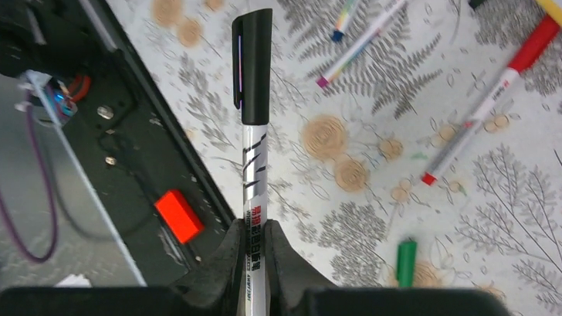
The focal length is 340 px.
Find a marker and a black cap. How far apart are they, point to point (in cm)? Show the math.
Marker: at (546, 30), depth ~ 23.0 cm
Black cap: at (253, 25), depth ~ 11.9 cm
Difference in the image plane ~ 20.9 cm
Depth difference = 23.0 - 11.9 = 11.1 cm
Total distance = sqrt(difference in the image plane**2 + depth difference**2) = sqrt(20.9**2 + 11.1**2) = 23.7 cm
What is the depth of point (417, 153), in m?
0.273
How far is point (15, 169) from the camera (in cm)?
44.2
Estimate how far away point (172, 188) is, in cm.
35.6
